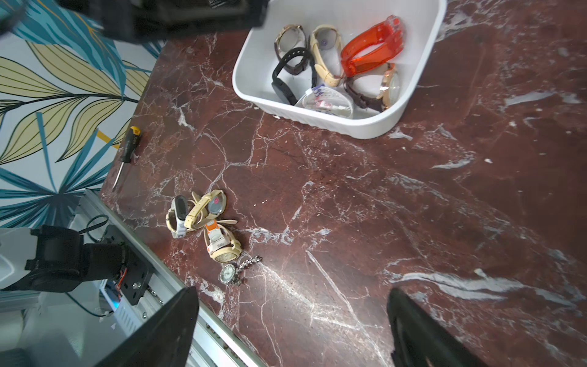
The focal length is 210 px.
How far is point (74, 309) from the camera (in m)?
0.466
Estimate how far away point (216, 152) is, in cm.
38.2
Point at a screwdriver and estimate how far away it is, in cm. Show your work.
Pixel: (133, 134)
Edge pixels: (118, 180), (135, 126)
Size in the image = sqrt((135 - 118)**2 + (180 - 126)**2) = 57 px
Real size ~ 13.3 cm
Distance from the camera = focal length * real size / size in the image = 210 * 13.3 / 57 = 49.0 cm
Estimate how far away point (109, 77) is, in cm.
56.7
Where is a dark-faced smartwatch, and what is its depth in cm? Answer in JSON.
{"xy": [282, 89], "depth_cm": 28.6}
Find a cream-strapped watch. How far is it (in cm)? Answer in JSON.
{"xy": [325, 37], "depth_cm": 29.9}
